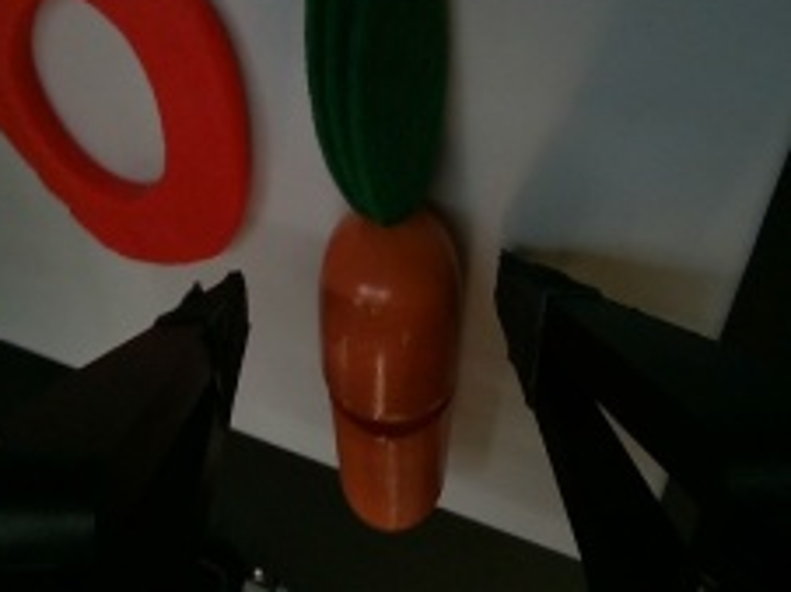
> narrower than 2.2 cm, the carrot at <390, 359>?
No
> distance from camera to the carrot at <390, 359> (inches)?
5.4
